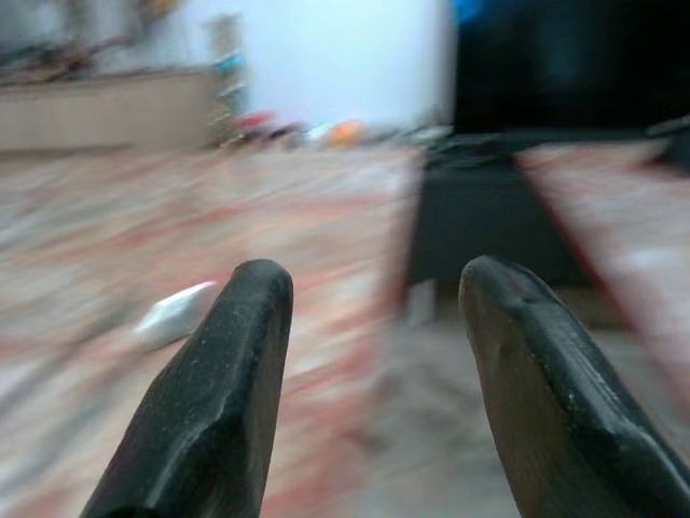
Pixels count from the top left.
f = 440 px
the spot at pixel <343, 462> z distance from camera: 22.2 cm
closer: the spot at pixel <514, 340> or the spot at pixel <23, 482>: the spot at pixel <514, 340>
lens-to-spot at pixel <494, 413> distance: 8.5 cm
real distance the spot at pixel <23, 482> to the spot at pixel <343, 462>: 16.4 cm
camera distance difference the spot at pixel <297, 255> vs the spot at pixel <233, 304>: 37.5 cm
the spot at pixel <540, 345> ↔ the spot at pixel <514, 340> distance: 0.7 cm
